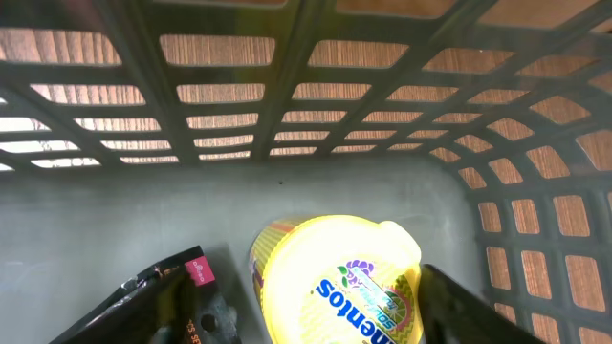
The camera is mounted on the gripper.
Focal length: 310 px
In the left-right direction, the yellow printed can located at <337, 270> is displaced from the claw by 1.1 centimetres to the right.
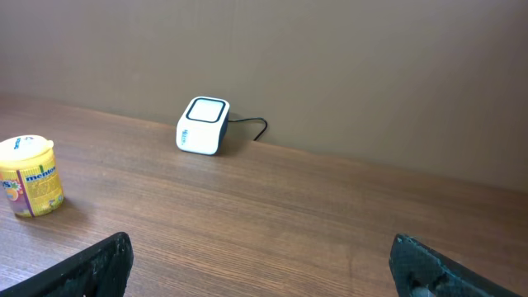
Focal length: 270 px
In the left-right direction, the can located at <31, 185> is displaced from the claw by 28.2 centimetres to the left.
